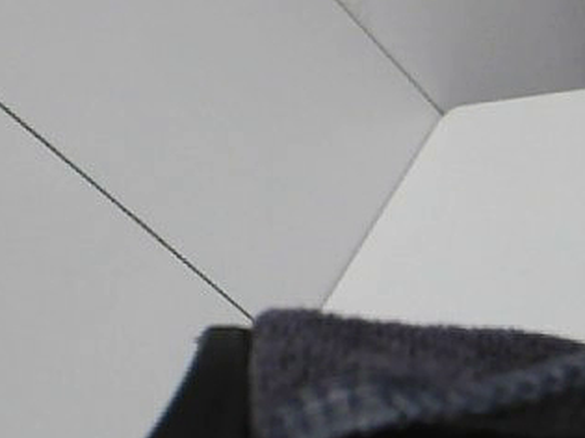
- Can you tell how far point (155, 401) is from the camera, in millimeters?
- 1063 mm.
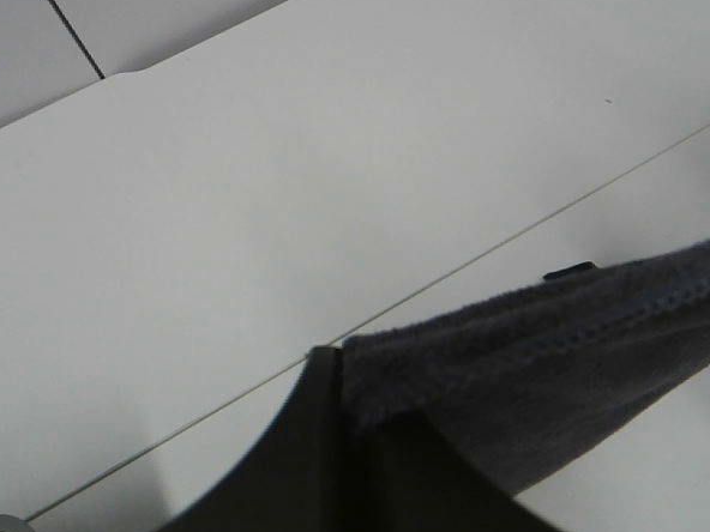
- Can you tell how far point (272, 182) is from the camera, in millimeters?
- 749 mm.
